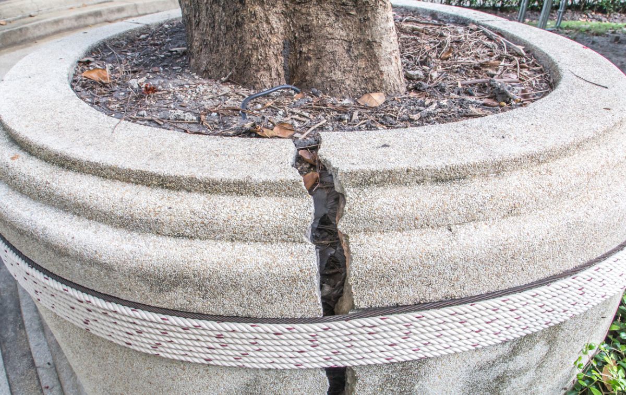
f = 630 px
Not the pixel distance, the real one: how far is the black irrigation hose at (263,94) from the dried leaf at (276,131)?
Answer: The dried leaf at (276,131) lies at a distance from the black irrigation hose at (263,94) of about 0.17m.
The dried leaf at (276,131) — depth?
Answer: The dried leaf at (276,131) lies at roughly 1.28m from the camera.
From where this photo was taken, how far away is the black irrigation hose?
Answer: The camera depth at the black irrigation hose is 1.42m.
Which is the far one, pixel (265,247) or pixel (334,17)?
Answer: Of pixel (265,247) and pixel (334,17), the one with the larger depth is pixel (334,17).
